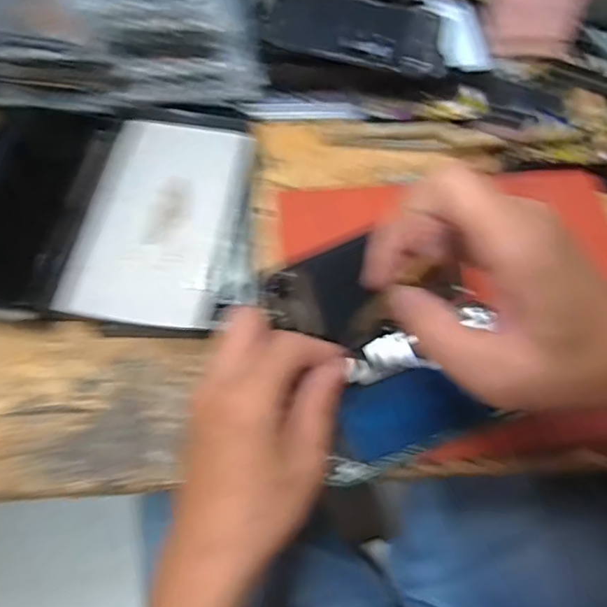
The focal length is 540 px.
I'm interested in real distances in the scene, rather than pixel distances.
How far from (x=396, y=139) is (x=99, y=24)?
0.766 feet

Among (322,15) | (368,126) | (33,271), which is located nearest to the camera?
(33,271)

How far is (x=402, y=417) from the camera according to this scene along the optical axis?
1.113 feet

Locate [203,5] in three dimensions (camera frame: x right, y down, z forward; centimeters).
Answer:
(-6.7, -19.8, 33.9)

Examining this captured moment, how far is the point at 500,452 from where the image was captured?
33.4 centimetres

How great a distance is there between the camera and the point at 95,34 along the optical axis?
1.145 ft

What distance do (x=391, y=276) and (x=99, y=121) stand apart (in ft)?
0.89

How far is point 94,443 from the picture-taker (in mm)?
326

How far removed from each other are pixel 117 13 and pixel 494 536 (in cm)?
48.0

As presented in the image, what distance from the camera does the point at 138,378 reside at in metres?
0.34

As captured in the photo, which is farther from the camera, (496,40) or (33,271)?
(496,40)

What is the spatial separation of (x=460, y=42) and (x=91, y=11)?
0.978 feet

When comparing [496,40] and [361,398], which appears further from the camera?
[496,40]

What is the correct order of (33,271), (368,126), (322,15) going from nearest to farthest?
(33,271)
(322,15)
(368,126)

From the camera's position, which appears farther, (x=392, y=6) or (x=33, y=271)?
(x=392, y=6)

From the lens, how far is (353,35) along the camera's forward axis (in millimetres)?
386

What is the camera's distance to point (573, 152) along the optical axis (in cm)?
43.0

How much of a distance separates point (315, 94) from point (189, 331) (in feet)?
0.75

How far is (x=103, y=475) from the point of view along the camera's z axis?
0.32m

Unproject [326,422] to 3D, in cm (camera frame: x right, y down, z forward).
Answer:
(1.2, 6.4, 30.1)

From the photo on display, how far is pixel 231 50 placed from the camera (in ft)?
1.24

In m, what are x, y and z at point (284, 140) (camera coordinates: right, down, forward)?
(-0.016, -0.132, 0.424)

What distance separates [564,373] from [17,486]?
0.963 ft
